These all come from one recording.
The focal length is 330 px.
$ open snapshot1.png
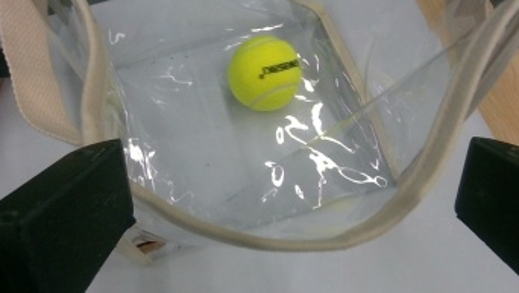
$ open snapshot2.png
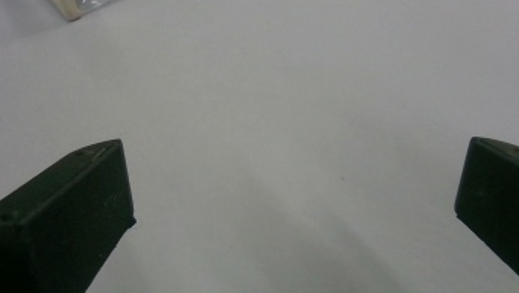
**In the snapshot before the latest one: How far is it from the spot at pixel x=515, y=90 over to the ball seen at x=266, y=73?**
28.1 cm

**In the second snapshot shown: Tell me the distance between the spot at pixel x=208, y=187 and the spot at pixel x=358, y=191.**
7.3 cm

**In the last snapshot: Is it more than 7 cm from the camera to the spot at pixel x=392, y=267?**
yes

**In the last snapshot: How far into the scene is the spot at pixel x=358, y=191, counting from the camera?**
15.4 cm

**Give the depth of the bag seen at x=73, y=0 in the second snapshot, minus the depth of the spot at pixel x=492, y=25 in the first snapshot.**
13.8 cm

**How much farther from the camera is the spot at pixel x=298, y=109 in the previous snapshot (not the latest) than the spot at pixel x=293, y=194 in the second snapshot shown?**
17.1 cm

